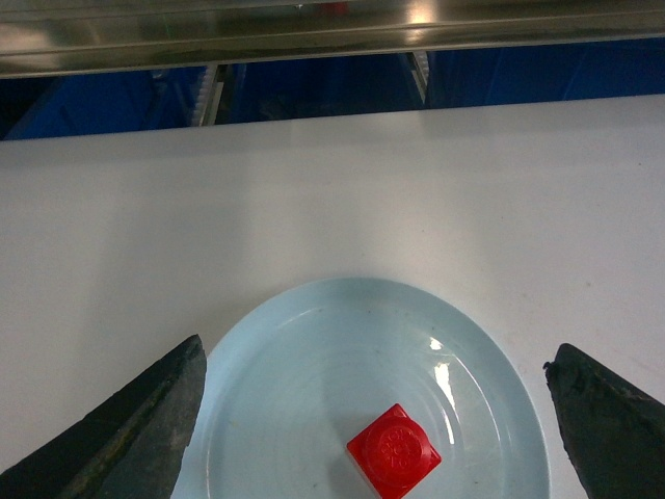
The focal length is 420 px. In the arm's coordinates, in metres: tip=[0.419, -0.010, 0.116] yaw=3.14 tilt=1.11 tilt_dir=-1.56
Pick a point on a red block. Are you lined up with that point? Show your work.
Red block: at (395, 450)
Where the gripper would land, going straight down: (368, 429)
Offset right in the image ≈ 0.011 m
Offset up in the image ≈ -0.009 m
Image right, in the arm's axes = (cos(yaw), sin(yaw)) = (cos(3.14), sin(3.14)) = (-1.000, 0.002)
Image up, in the arm's axes = (-sin(yaw), cos(yaw)) = (-0.002, -1.000)
Move = offset right · image right + offset up · image up = 0.011 · (-1.000, 0.002) + (-0.009) · (-0.002, -1.000) = (-0.011, 0.009) m
New position = tip + move = (0.419, -0.010) + (-0.011, 0.009) = (0.408, -0.001) m
Length of the move = √((-0.011)² + 0.009²) = 0.014 m
Lined up (within 0.02 m)? 0.014 < 0.02, so yes
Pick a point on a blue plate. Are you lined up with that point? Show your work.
Blue plate: at (271, 417)
Where the gripper would land, going straight down: (368, 429)
Offset right in the image ≈ -0.050 m
Offset up in the image ≈ 0.014 m
Image right, in the arm's axes = (cos(yaw), sin(yaw)) = (cos(3.14), sin(3.14)) = (-1.000, 0.002)
Image up, in the arm's axes = (-sin(yaw), cos(yaw)) = (-0.002, -1.000)
Move = offset right · image right + offset up · image up = -0.050 · (-1.000, 0.002) + 0.014 · (-0.002, -1.000) = (0.050, -0.014) m
New position = tip + move = (0.419, -0.010) + (0.050, -0.014) = (0.469, -0.024) m
Length of the move = √(0.050² + (-0.014)²) = 0.052 m
Lined up (within 0.02 m)? 0.052 ≥ 0.02, so no
